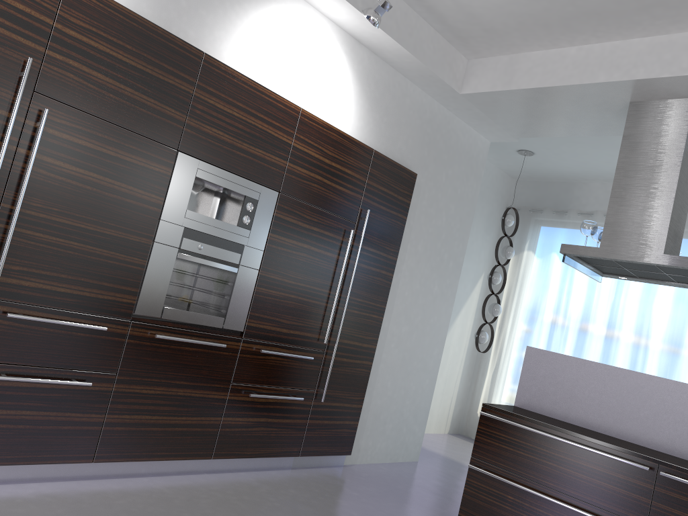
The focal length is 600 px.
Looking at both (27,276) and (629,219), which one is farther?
(629,219)

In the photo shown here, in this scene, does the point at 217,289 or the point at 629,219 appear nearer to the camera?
the point at 217,289

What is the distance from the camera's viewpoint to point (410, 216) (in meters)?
5.16

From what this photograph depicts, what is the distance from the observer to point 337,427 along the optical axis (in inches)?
185

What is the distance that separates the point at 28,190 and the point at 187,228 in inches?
35.7

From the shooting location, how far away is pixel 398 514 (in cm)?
399

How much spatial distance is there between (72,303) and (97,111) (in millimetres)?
995

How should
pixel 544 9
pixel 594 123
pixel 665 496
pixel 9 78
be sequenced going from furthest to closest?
pixel 594 123
pixel 544 9
pixel 665 496
pixel 9 78

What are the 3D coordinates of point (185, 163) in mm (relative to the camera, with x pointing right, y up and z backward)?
(-919, 548, -3459)

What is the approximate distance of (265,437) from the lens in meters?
4.16

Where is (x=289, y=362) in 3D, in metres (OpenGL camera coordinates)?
(-0.39, -0.74, -4.24)

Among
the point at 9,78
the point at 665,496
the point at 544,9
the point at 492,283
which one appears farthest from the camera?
the point at 492,283

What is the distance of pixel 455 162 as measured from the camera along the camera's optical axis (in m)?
5.55

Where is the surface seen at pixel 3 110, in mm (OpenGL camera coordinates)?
(-1572, 680, -2748)

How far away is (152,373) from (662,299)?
5.57 metres

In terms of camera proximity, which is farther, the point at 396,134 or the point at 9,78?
the point at 396,134

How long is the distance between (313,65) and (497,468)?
297 cm

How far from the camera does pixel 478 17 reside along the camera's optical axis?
4275 millimetres

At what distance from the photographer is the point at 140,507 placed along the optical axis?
10.1 feet

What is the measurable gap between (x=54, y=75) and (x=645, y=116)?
381 centimetres

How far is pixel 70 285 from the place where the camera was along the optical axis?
306 cm

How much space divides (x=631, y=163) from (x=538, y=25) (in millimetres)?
1180

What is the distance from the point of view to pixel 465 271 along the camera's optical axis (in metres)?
7.51
